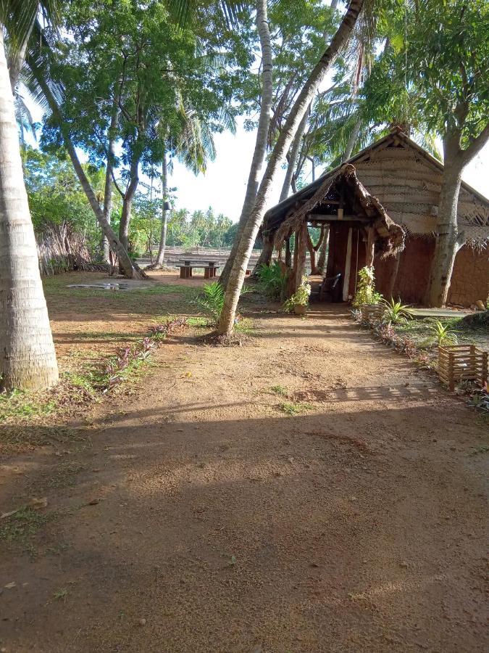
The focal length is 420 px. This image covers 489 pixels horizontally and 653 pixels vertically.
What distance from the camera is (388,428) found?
170 inches

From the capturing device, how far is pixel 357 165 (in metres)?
12.9

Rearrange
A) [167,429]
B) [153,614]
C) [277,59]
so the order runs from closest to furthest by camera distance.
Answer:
1. [153,614]
2. [167,429]
3. [277,59]

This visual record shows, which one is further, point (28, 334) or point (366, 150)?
point (366, 150)

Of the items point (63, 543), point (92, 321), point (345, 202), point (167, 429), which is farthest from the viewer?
point (345, 202)

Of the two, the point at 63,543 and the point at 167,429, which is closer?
the point at 63,543

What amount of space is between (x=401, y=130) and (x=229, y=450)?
1233cm

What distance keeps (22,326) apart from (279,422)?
280 centimetres

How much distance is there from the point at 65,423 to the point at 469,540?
3.42 m

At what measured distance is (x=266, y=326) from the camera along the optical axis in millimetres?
8820

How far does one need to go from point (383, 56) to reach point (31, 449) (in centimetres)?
1425

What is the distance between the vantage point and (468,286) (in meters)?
13.2

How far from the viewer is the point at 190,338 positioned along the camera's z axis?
7492 millimetres

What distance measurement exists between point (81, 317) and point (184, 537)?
23.4 feet

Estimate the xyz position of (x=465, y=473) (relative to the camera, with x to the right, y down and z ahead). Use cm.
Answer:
(182, 121, 349)

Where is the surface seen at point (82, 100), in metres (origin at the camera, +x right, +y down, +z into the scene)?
(-5.40, -7.51, 14.13)

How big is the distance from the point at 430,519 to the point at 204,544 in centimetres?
154

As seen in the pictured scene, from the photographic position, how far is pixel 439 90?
34.6 feet

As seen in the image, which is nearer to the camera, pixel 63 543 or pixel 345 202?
pixel 63 543

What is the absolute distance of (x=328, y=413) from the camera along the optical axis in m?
4.61

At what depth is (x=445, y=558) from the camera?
2514 mm

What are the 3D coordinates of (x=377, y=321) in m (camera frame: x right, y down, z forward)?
(2.84, -0.12, 9.09)

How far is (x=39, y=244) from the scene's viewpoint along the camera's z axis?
1764 cm
